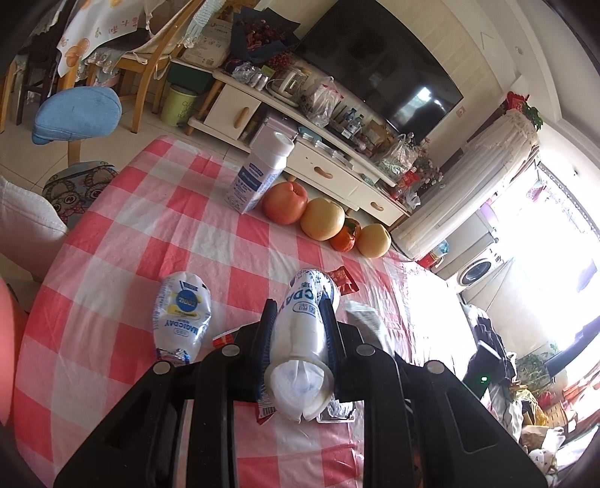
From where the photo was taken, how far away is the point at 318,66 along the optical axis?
1147 millimetres

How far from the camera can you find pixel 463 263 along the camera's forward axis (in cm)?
209.1

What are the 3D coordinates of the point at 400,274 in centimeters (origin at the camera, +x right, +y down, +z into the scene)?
(27.2, 7.4, 59.1)

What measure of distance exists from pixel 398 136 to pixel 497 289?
106.11 inches

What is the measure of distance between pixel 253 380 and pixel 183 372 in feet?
0.086

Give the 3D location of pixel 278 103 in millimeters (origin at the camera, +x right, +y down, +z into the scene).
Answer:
(-129, -814, 1117)

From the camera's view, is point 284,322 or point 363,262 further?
point 363,262

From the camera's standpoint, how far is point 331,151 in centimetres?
143.5

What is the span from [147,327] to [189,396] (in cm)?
15.8

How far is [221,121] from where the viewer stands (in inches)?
45.21

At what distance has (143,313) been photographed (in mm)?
178

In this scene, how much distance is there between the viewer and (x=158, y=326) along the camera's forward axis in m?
0.167

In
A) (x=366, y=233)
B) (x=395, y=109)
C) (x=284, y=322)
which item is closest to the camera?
(x=284, y=322)

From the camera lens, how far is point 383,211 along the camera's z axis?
5.826ft

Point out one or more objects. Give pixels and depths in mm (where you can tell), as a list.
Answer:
- low cabinet [311,165]: 1423 mm
- blue cushioned stool [75,115]
- checked tablecloth [113,240]: 194 mm

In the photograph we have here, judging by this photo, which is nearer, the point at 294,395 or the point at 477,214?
the point at 294,395

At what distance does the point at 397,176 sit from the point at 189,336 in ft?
5.712

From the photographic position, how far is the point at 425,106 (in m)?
1.343
